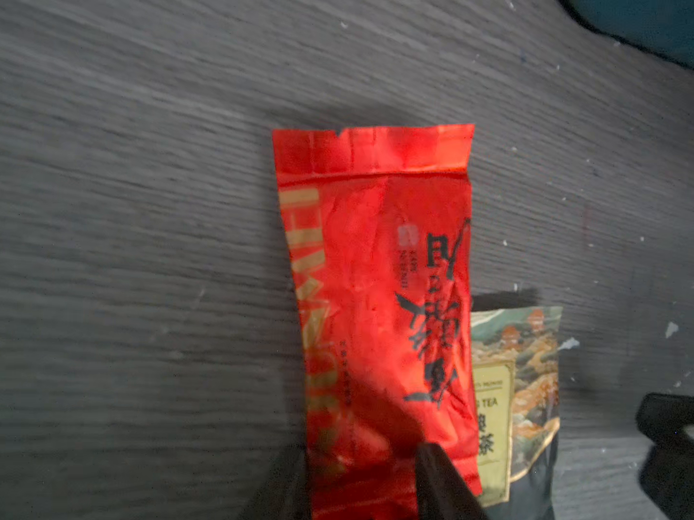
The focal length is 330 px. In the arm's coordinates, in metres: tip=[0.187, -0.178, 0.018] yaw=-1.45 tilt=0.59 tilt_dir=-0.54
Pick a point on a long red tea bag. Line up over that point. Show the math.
Long red tea bag: at (375, 282)
Where the gripper would land: (353, 466)
Error right in the image ≈ 0.001 m
Error up in the image ≈ 0.051 m
Image right, in the arm's axes = (cos(yaw), sin(yaw)) = (cos(-1.45), sin(-1.45)) = (0.121, -0.993)
Image up, in the arm's axes = (-sin(yaw), cos(yaw)) = (0.993, 0.121)
Move = error right × image right + error up × image up = 0.001 × (0.121, -0.993) + 0.051 × (0.993, 0.121) = (0.051, 0.005) m
New position = tip + move = (0.187, -0.178) + (0.051, 0.005) = (0.238, -0.173) m
Length of the move = √(0.051² + 0.005²) = 0.051 m
Lined up before the move (within 0.02 m)? 0.051 ≥ 0.02, so no
